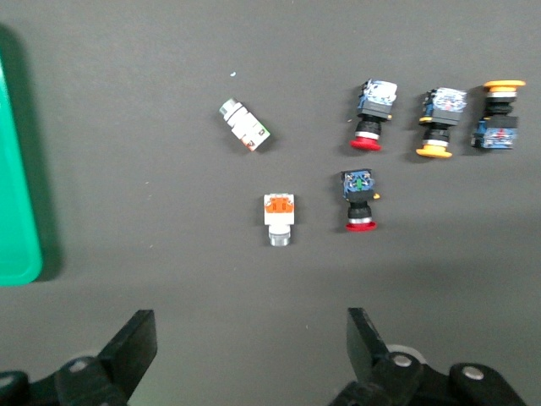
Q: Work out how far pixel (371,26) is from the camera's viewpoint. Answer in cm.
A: 38.2 cm
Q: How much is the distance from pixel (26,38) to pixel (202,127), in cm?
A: 23.1 cm
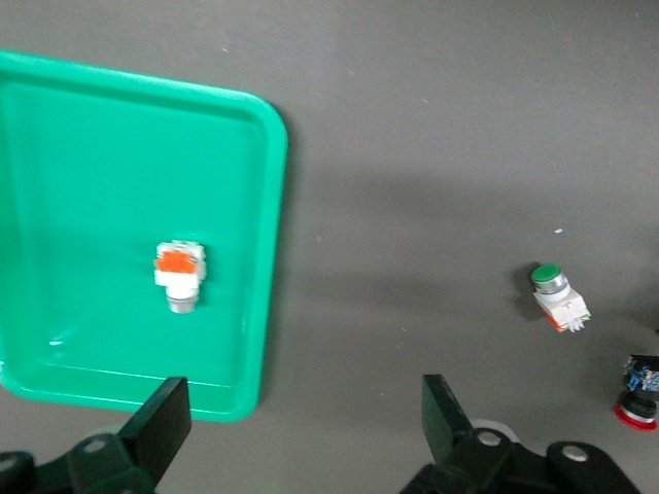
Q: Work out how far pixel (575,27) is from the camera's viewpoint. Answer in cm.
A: 31.1 cm
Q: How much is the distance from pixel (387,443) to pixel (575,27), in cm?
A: 45.4 cm
